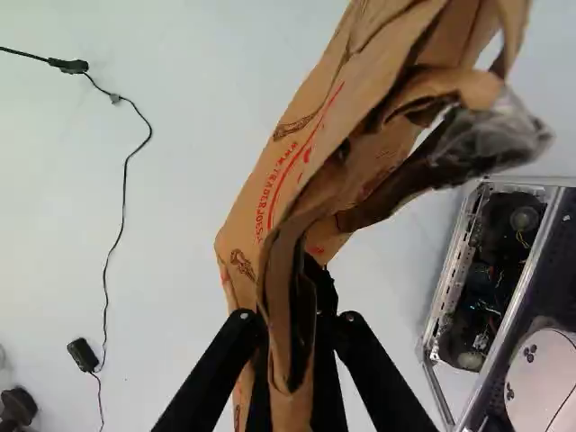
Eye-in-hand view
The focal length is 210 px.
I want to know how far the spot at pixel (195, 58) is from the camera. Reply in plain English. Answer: The camera is 0.682 m from the spot at pixel (195, 58).
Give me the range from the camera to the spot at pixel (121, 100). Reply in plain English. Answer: Roughly 0.778 m.
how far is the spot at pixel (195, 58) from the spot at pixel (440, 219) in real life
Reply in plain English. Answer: Roughly 0.896 m in a straight line.
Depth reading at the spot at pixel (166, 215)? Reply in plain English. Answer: About 0.830 m.
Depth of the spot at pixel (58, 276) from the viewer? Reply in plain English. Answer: About 1.070 m from the camera.
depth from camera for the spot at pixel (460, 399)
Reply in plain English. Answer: Around 0.689 m.
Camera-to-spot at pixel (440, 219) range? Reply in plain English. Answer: Depth: 0.610 m.
